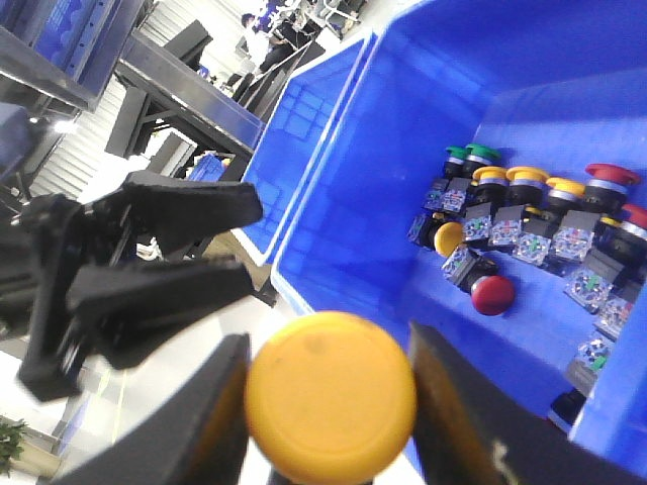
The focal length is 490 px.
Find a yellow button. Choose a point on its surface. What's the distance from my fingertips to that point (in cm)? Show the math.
Where the fingertips would meet: at (330, 366), depth ≈ 11.7 cm
Yellow button: at (331, 389), depth ≈ 10.3 cm
Ahead = object depth − fingertip depth = 10.3 − 11.7 = -1.4 cm
Right of the fingertips ≈ 0.0 cm
Down from the fingertips ≈ 0.1 cm
Straight-line distance = √(ahead² + right² + down²) = √((-1.4)² + 0.0² + 0.1²) = 1.4 cm
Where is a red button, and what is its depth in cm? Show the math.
Position in the image: (492, 297)
Edges: (478, 311), (509, 280)
Span in pixels = √((509 − 478)² + (311 − 280)²) = 44 px
Real span ≈ 3.7 cm
Depth = focal length × real span / span in pixels = 490 × 3.7 / 44 = 41.2 cm
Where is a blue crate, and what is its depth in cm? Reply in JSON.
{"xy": [540, 81], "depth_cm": 49.2}
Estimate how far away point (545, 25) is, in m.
0.426
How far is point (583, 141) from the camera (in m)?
0.407
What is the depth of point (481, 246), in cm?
47.5
